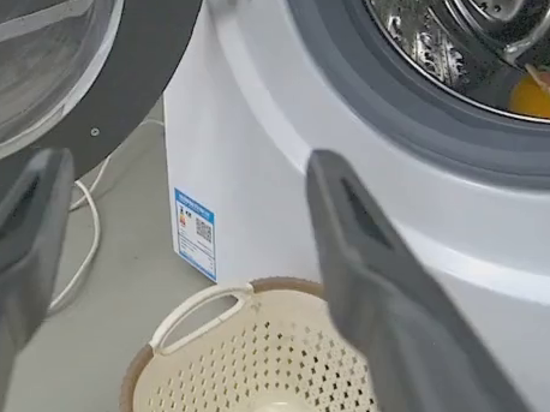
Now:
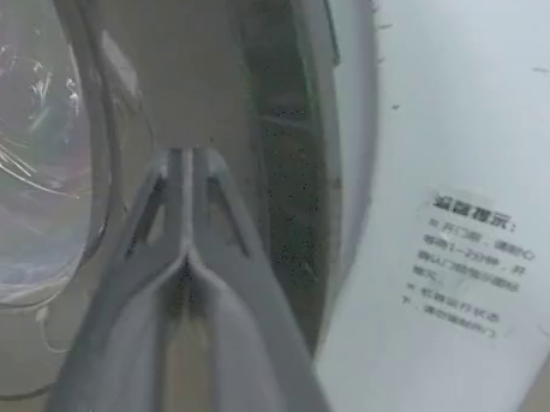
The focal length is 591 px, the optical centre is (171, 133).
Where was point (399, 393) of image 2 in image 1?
out of view
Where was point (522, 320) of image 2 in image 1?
out of view
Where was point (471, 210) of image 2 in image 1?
out of view
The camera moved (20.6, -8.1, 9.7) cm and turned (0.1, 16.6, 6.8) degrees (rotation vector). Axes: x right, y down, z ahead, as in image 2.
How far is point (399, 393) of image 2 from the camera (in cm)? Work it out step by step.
Same point in image 1: out of view, so can't triangulate
Depth by eye ~ 21.1 cm
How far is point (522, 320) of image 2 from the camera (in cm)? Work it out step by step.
Same point in image 1: out of view, so can't triangulate
Depth by eye ~ 17.2 cm
